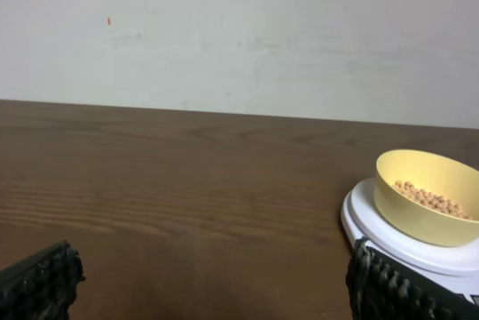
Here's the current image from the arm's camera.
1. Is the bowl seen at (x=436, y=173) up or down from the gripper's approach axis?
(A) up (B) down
(B) down
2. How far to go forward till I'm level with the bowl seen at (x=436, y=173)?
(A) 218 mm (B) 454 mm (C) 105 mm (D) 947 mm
(A) 218 mm
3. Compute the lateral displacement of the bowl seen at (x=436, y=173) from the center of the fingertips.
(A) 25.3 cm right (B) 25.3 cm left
(A) 25.3 cm right
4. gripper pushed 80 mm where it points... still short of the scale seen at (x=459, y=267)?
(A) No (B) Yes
(B) Yes
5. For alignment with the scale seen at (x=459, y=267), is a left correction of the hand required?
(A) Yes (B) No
(B) No
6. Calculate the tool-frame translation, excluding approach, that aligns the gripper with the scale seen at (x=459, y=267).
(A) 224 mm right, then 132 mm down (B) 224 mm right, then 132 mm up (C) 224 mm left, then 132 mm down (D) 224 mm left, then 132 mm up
(A) 224 mm right, then 132 mm down
